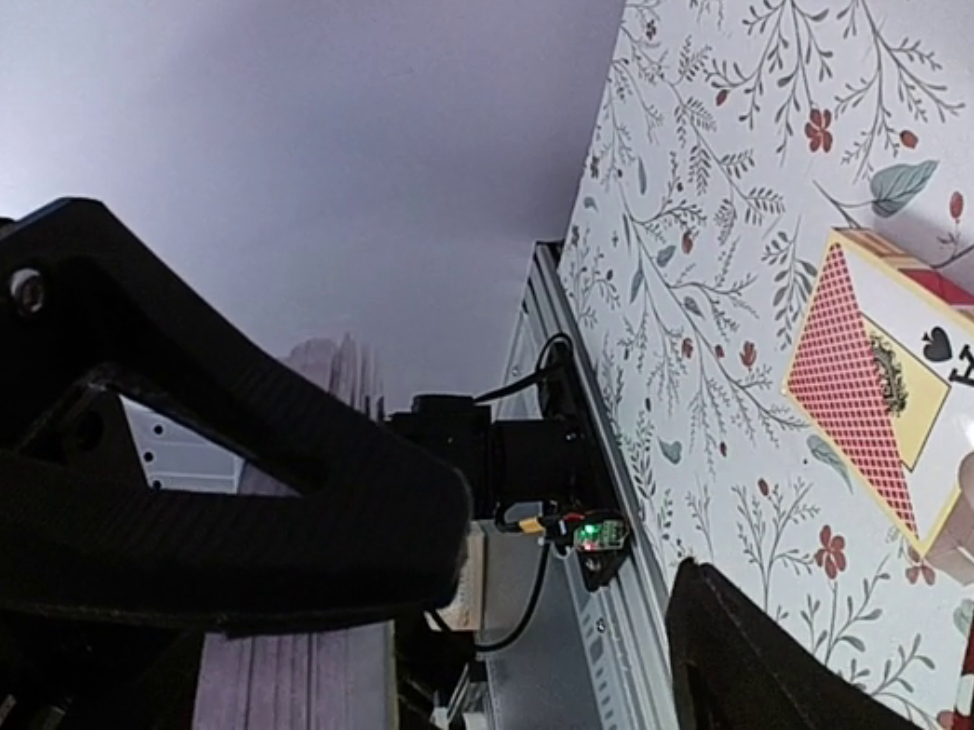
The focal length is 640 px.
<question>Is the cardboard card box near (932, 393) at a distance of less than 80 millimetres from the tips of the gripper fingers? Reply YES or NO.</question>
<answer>NO</answer>
